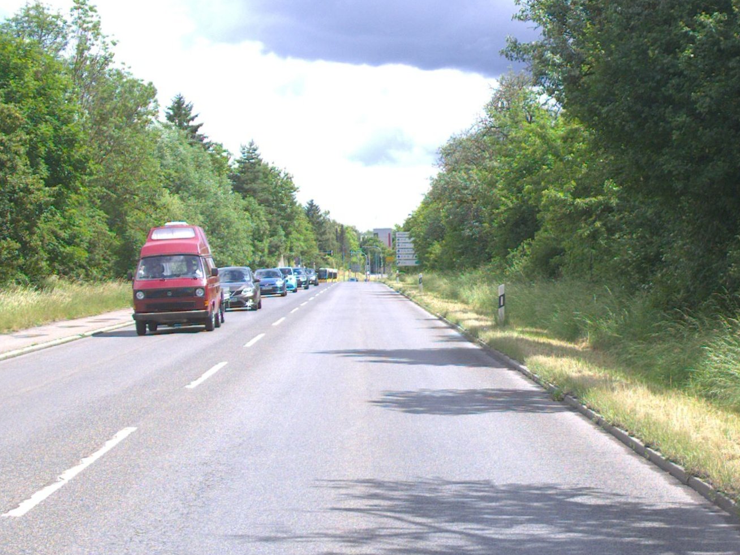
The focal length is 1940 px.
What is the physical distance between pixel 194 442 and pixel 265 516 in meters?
4.69

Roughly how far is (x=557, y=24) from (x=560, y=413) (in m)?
13.4

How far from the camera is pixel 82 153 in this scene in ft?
235

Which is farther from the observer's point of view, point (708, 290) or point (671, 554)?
point (708, 290)

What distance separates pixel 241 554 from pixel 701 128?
20.8 m

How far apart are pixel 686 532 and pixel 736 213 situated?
68.0ft

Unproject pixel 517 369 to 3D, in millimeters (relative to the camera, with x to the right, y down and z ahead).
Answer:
(2118, 1310, 27818)

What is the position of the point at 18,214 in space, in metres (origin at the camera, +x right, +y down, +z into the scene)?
(-11.69, -2.10, 64.57)

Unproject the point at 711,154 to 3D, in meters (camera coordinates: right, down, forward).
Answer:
(5.20, -1.86, 29.42)

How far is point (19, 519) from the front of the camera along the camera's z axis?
37.3 ft

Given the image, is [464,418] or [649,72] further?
[649,72]

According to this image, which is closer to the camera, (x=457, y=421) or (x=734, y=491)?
(x=734, y=491)

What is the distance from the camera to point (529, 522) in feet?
37.8

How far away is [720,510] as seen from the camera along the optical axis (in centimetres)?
1213

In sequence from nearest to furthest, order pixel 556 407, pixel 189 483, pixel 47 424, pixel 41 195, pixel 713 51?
pixel 189 483 < pixel 47 424 < pixel 556 407 < pixel 713 51 < pixel 41 195

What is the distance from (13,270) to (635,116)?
120 ft

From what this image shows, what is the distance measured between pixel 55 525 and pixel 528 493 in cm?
346

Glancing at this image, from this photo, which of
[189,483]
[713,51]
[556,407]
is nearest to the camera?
[189,483]

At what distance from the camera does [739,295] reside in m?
31.4

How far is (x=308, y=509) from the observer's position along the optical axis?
12.0 m

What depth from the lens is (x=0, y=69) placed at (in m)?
64.3

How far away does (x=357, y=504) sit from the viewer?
12.1 meters

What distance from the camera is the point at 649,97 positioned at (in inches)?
1176
